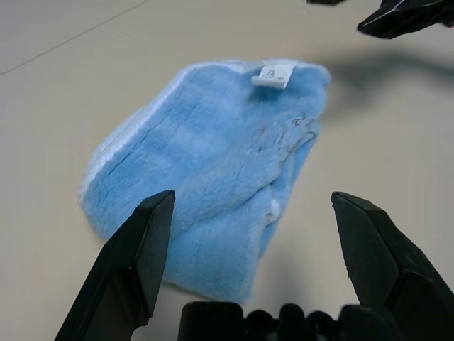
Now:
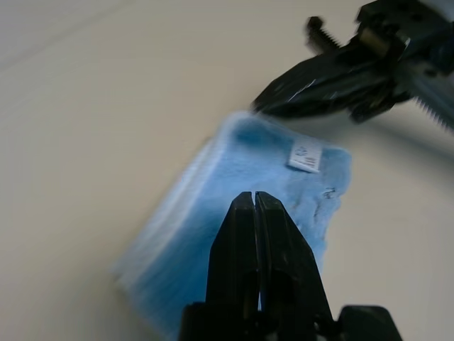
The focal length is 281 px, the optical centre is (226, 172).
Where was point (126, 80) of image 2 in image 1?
[119, 51]
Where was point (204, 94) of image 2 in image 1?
[188, 55]
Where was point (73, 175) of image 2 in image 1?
[64, 117]
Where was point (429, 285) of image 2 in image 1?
[405, 193]
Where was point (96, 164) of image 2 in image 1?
[84, 109]
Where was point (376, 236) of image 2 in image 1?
[350, 154]
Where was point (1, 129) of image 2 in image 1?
[10, 90]
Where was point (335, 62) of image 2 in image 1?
out of view
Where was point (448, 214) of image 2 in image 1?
[432, 135]
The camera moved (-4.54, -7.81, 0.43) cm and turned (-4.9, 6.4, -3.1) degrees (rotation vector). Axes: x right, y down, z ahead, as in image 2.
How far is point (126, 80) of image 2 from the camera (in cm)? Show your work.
Match in image 1: (119, 51)
Lens distortion: small
Without the rotation = (119, 51) rotated by (4.9, -6.4, 3.1) degrees = (84, 7)
Parallax in y = 7 - 80 = -73 px
Pixels from centre = 7 - 172 = -165 px
Depth = (focal length × move down - pixels from centre × move ahead) / parallax = (281 × (-7.81) - (-165) × 0.43) / (-73) = (-2194.61 - (-70.95)) / (-73) = -2123.66 / (-73) = 29.1 cm
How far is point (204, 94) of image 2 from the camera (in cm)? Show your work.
Match in image 1: (188, 55)
Lens distortion: small
Without the rotation = (188, 55) rotated by (4.9, -6.4, 3.1) degrees = (161, 20)
Parallax in y = 20 - 94 = -74 px
Pixels from centre = 20 - 172 = -152 px
Depth = (focal length × move down - pixels from centre × move ahead) / parallax = (281 × (-7.81) - (-152) × 0.43) / (-74) = (-2194.61 - (-65.36)) / (-74) = -2129.25 / (-74) = 28.8 cm
